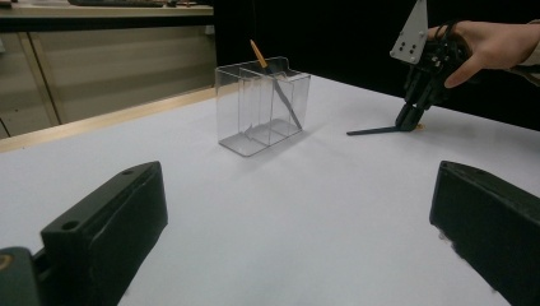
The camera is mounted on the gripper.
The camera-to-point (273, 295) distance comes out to 193 millimeters.
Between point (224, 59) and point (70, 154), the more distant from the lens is point (224, 59).
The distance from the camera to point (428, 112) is 529 millimeters.
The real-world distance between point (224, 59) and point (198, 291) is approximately 1391 millimeters.
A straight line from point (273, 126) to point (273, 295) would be 216 millimeters long.
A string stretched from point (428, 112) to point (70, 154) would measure 585 millimeters.
